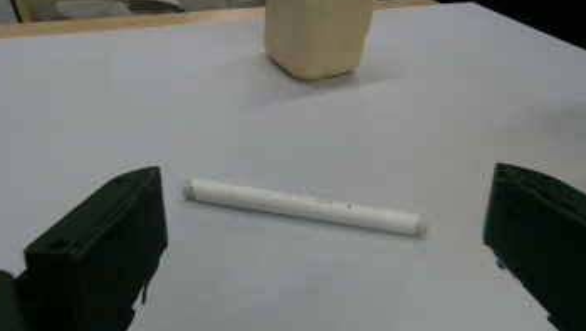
**Question:** Determine whether the point at <266, 320> or the point at <269, 162> is closer to the camera.
**Answer:** the point at <266, 320>

**Question:** Estimate depth: the pen at <304, 205>. Measure in centimeters. No need to be exact.
**Answer:** 22 centimetres

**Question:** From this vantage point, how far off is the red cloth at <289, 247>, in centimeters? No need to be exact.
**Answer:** not in frame

**Question:** Find which of the point at <145, 313> and the point at <244, 118> lies farther from the camera.
**Answer:** the point at <244, 118>

